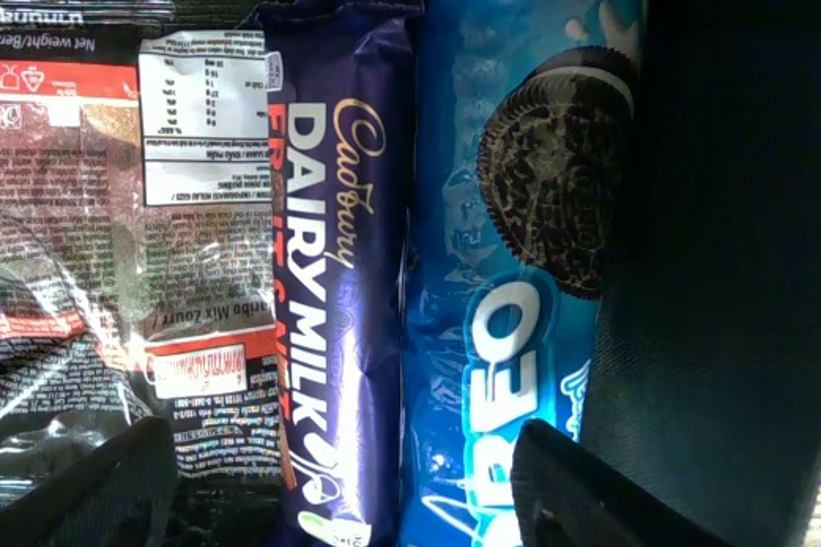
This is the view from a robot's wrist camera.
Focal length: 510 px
> If I poke the right side of the Cadbury Dairy Milk bar at (338, 37), as seen in the image, does it move closer to the Oreo pack at (530, 41)?
[1] yes
[2] no
[2] no
> Counting sideways only, which of the Oreo pack at (530, 41) or the Cadbury Dairy Milk bar at (338, 37) sits farther from the left side of the frame?
[1] the Oreo pack
[2] the Cadbury Dairy Milk bar
[1] the Oreo pack
